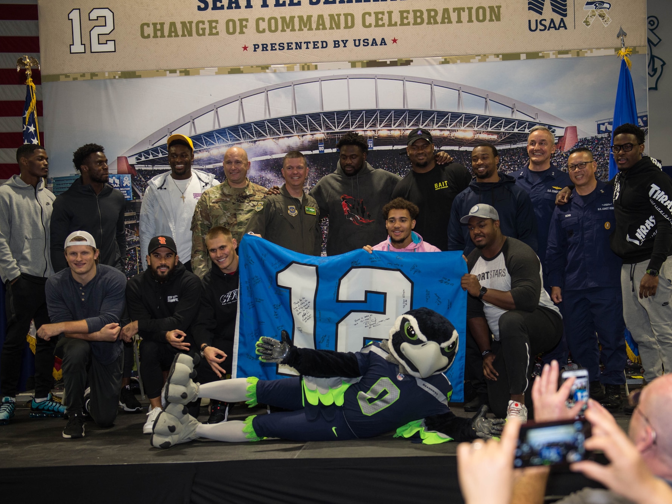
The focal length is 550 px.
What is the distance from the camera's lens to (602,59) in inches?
223

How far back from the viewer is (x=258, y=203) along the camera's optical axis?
4.89m

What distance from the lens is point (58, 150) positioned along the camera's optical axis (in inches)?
228

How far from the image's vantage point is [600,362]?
17.7 ft

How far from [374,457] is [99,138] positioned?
4.53 m

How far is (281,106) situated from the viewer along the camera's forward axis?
231 inches

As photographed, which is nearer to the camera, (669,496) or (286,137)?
(669,496)

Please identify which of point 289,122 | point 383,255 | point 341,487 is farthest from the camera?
point 289,122

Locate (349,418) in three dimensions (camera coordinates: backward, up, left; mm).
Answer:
(-3357, -1009, -80)

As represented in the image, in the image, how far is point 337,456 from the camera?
304 centimetres

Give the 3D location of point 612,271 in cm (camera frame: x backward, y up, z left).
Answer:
(-444, -15, -221)

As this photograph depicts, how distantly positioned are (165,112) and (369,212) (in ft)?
8.50

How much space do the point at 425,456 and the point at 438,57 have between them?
4.20 metres

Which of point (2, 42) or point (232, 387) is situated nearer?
point (232, 387)

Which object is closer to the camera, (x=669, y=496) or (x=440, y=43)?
(x=669, y=496)

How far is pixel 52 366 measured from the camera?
185 inches

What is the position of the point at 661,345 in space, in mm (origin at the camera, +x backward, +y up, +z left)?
(-4271, -717, -2500)

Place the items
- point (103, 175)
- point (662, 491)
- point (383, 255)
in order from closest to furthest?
point (662, 491), point (383, 255), point (103, 175)

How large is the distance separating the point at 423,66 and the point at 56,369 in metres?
4.95

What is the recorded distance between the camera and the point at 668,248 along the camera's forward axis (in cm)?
418

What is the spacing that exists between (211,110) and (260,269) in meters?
2.43

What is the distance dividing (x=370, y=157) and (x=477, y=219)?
2200 mm

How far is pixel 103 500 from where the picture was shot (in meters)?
3.05
